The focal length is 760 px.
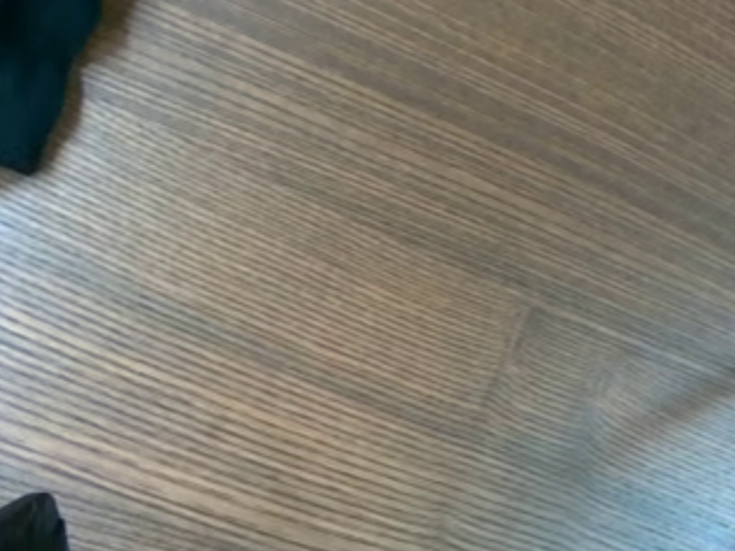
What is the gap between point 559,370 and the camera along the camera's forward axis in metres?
0.246

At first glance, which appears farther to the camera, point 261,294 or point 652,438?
point 652,438

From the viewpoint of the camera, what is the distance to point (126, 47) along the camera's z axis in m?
0.222

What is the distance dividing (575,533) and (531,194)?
11.3 centimetres

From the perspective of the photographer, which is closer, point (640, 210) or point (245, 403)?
point (245, 403)

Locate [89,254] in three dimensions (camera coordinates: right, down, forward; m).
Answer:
(-0.076, -0.006, 0.217)

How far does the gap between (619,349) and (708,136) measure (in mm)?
86

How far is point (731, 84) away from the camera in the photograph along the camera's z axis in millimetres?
267

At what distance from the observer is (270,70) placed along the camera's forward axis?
230mm

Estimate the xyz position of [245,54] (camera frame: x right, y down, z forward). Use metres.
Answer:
(-0.036, -0.066, 0.229)

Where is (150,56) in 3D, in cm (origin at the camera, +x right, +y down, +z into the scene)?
(-6.2, -6.3, 22.3)

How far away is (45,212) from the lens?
215 mm

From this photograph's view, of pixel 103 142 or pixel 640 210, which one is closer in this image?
pixel 103 142

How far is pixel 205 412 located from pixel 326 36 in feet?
0.390

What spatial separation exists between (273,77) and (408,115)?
1.69 inches

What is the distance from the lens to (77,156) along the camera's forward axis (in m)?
0.217

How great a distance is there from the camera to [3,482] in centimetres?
21.0

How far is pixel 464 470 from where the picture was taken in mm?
237

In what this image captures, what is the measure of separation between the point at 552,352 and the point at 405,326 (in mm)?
51

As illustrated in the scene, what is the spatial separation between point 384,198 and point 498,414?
0.256 ft

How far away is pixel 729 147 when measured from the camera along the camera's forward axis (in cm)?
26.5
